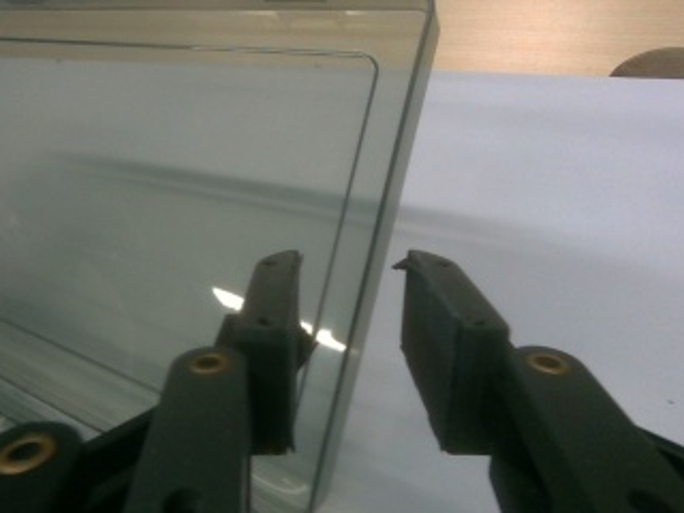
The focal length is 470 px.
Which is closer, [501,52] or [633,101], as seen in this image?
[633,101]

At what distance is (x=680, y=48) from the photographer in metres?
0.209

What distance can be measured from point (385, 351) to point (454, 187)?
0.069 metres

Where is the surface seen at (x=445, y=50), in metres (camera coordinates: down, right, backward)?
(-0.106, 0.053, -0.243)

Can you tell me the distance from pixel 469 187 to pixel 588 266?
5.0 centimetres

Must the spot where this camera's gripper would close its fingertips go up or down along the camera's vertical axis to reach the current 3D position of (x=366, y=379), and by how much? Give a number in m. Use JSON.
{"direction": "down", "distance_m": 0.035}

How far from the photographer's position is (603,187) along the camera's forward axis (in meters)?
0.168

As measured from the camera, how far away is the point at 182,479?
4.7 centimetres

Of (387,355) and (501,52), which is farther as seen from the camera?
(501,52)

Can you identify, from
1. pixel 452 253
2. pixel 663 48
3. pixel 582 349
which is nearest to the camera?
pixel 582 349

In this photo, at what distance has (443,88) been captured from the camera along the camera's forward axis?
204 millimetres

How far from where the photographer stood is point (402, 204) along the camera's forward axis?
0.184m

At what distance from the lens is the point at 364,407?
15.4cm

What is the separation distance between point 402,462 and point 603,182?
11.8 cm

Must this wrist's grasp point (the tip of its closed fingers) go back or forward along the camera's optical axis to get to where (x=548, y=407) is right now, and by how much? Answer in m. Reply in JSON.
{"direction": "back", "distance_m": 0.052}

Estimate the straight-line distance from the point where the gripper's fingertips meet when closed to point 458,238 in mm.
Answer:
74

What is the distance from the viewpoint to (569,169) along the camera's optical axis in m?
0.174

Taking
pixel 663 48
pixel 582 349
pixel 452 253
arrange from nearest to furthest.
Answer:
1. pixel 582 349
2. pixel 452 253
3. pixel 663 48

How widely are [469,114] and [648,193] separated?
71 mm

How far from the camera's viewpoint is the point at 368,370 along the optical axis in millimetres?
159

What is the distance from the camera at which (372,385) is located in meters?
0.157

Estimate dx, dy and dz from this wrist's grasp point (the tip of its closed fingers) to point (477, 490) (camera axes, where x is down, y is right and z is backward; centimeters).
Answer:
(6.1, 3.8, -2.4)

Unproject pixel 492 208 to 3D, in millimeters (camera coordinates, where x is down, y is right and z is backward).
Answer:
(-18, 55, -175)

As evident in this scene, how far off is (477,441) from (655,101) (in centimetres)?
16.2

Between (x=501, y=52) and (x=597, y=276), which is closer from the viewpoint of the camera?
(x=597, y=276)

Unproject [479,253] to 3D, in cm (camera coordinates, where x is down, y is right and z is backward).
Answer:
(-0.1, 4.8, -16.8)

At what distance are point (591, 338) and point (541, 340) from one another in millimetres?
14
